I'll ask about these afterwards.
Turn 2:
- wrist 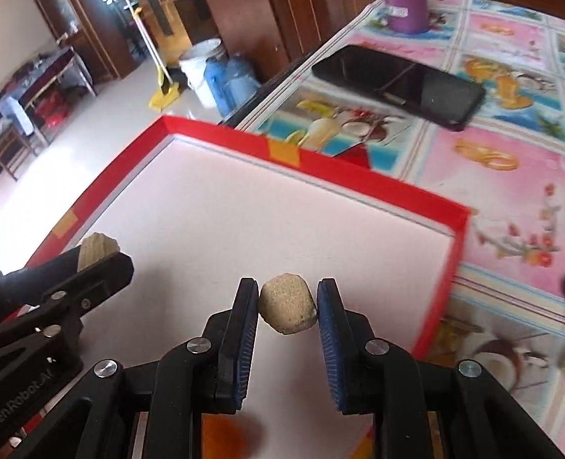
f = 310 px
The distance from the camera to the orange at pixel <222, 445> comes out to 10.9 centimeters.
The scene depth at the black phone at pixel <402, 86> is 24.2 centimeters.
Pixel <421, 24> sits 31.5 centimeters from the camera.
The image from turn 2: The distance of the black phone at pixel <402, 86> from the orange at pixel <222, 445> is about 29.2 centimeters.
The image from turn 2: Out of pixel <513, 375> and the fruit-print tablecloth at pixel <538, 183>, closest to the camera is pixel <513, 375>.
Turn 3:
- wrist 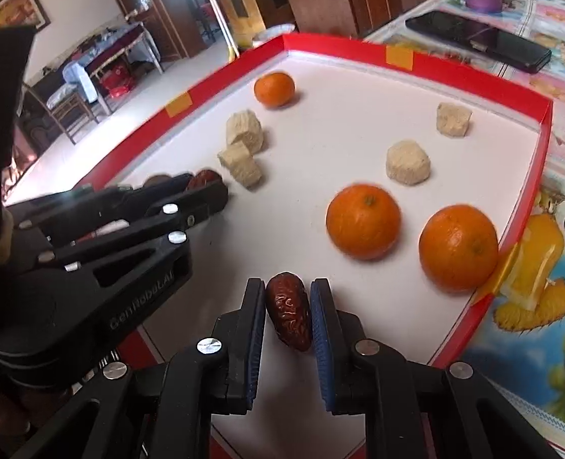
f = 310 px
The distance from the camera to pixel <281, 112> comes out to 22.3 centimeters.
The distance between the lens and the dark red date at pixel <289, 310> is 11.3 centimeters.
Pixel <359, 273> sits 13.5 centimeters from the camera.
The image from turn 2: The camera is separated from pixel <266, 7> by 112.2 centimeters.
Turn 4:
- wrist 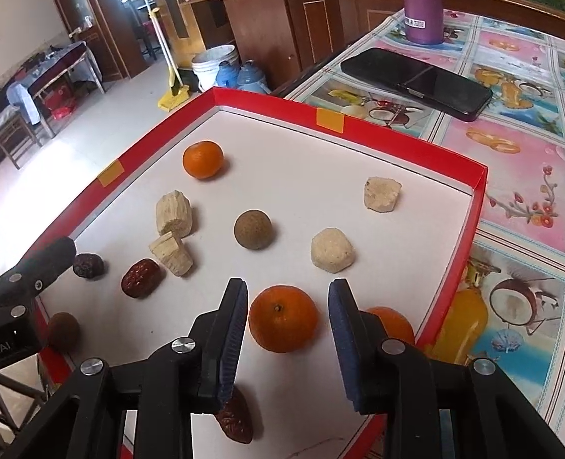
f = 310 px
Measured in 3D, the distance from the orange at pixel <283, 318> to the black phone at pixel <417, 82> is 27.5 centimeters.
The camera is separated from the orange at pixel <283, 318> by 13.1 centimeters.
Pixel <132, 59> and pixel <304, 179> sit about 368.7 centimeters from each other.
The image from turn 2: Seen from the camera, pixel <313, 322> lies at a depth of 11.7 centimeters.
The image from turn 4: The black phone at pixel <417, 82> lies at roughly 27.3 centimeters from the camera.
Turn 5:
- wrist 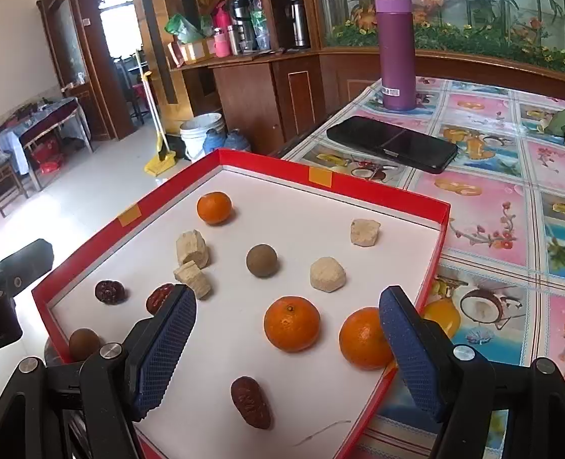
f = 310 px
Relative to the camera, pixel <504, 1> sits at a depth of 74.4 centimeters.
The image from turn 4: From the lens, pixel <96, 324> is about 17.2 centimeters away.
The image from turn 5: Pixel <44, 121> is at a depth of 243.2 centimeters.
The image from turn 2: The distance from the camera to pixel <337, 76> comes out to 27.3 centimeters.
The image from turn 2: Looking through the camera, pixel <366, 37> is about 33.4 centimeters away.
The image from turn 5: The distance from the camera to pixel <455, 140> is 36.7 centimeters.
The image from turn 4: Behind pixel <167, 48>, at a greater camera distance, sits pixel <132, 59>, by 99.4 centimeters.
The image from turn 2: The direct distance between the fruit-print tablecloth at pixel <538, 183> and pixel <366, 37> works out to 28.6 centimeters.
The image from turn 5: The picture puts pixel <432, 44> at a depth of 104.5 centimeters.
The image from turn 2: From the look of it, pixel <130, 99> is 238.9 centimeters from the camera.
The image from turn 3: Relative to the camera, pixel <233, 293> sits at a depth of 14.6 centimeters.
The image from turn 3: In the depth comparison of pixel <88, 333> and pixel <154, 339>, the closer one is pixel <88, 333>.
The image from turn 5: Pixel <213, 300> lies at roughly 21.4 centimeters from the camera.
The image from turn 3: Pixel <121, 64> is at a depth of 317.3 centimeters.
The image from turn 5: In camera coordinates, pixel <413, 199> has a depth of 24.1 centimeters.
